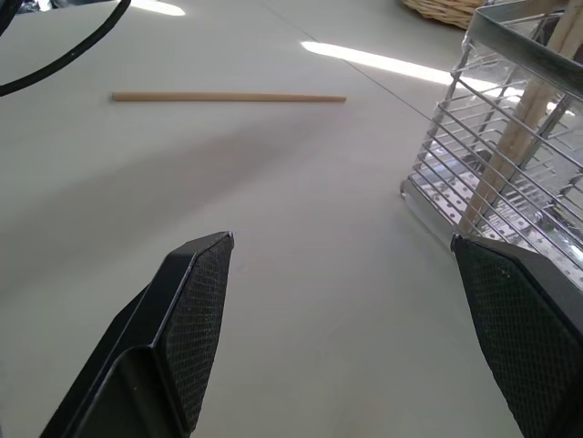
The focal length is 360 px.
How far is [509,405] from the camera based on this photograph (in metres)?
0.072

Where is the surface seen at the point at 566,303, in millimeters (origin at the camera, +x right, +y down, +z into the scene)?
(48, 15, 62)

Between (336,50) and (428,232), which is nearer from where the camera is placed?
(428,232)

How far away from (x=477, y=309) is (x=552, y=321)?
2.5 cm

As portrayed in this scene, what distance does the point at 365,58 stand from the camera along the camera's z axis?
1.467 feet

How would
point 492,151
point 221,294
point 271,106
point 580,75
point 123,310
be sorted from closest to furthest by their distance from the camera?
point 123,310 → point 221,294 → point 580,75 → point 492,151 → point 271,106

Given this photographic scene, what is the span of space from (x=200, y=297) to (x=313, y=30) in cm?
50.2

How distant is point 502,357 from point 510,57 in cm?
15.2

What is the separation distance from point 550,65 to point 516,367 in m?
0.142

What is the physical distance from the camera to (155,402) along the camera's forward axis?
6.1 centimetres

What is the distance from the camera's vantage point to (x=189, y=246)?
0.275ft

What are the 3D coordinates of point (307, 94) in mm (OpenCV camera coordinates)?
(22, -132, 379)

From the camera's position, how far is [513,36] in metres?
0.163

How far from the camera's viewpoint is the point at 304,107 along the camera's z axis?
0.362m

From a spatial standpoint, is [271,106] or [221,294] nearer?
[221,294]

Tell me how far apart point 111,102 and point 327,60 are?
251 mm

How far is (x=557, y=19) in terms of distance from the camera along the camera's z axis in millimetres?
202

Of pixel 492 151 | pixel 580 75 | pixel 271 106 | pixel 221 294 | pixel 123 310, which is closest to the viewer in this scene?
pixel 123 310

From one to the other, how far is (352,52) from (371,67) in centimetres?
4.0

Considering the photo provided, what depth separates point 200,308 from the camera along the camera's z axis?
73mm

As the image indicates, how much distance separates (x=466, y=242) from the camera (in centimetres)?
9.3

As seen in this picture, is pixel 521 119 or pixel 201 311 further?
pixel 521 119

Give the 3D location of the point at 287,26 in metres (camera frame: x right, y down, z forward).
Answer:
(0.001, -0.266, 0.492)
